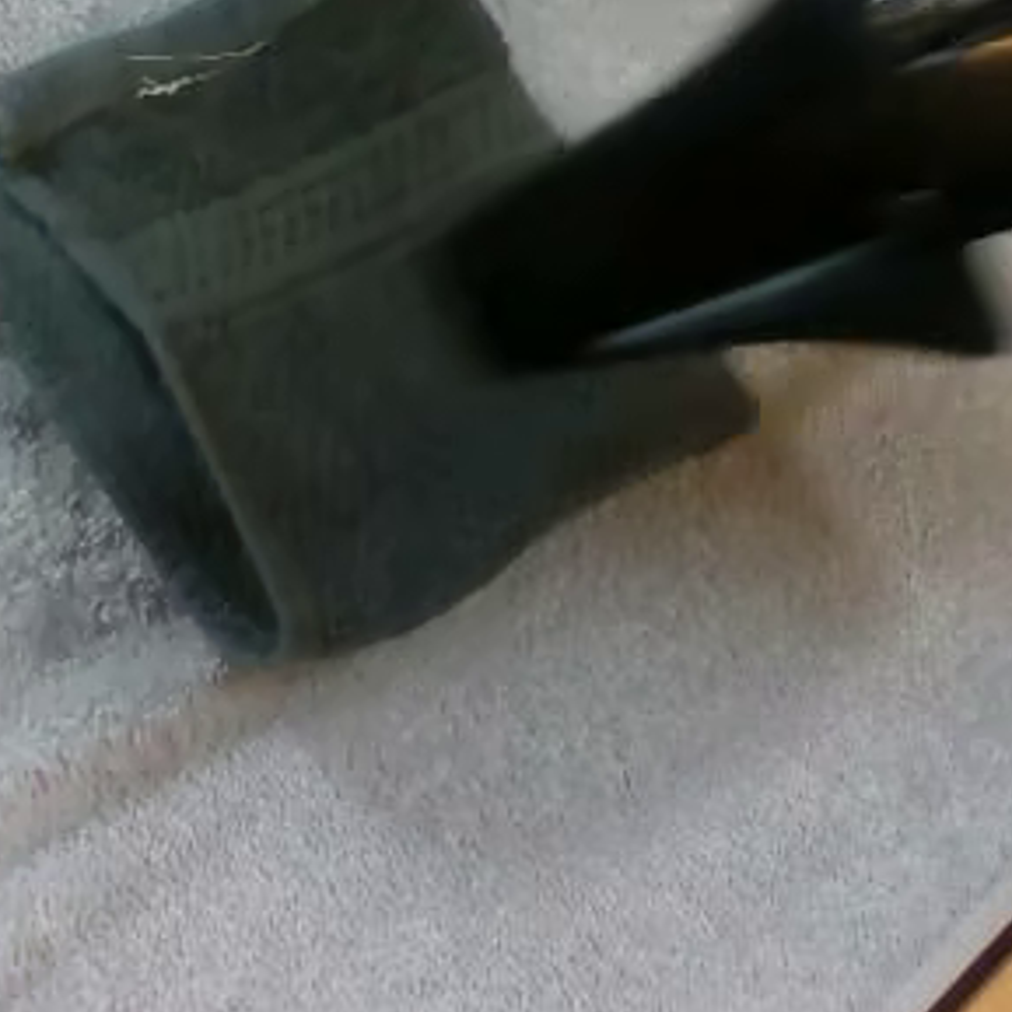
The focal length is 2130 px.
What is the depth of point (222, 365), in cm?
39.7
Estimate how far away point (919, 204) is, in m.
0.274
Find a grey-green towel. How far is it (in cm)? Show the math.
Location: (250, 306)
Opposite edges: (134, 29), (503, 567)
Size in the image = √((503 − 134)² + (567 − 29)²) = 652 px
Actual size ≈ 12.9 cm
Depth = focal length × actual size / size in the image = 2130 × 12.9 / 652 = 42.1 cm
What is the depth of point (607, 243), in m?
0.299
